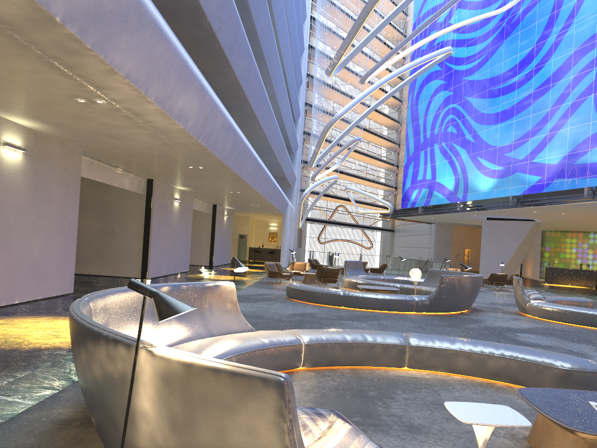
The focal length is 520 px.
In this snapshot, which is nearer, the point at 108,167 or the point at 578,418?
the point at 578,418

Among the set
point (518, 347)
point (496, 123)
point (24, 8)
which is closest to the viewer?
point (24, 8)

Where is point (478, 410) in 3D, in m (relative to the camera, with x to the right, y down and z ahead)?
(1.04, 0.97, 2.97)

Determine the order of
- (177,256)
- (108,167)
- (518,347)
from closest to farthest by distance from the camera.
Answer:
(518,347), (108,167), (177,256)

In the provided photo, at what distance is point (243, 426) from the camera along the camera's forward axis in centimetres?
205

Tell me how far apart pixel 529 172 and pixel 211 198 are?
17.1m

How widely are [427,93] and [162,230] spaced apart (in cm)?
2800

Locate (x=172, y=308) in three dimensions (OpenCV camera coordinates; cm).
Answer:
(-55, 29, 224)

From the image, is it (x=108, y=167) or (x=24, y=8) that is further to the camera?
(x=108, y=167)

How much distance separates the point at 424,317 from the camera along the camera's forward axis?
11.9 m

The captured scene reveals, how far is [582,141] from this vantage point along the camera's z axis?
24617 mm

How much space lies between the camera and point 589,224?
32464mm

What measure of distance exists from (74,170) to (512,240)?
1133 inches

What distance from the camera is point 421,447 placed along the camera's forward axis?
13.0 ft

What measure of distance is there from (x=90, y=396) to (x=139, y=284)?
40.8 inches

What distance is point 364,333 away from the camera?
259 inches

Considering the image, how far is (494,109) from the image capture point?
103 feet

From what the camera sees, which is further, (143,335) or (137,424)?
(143,335)

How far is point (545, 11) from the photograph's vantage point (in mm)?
27653

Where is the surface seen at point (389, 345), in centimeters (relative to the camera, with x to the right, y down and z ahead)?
(113, 128, 639)

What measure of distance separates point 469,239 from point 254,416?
5040 cm

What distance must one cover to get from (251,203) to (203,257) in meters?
4.64

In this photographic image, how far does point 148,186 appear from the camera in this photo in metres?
17.7
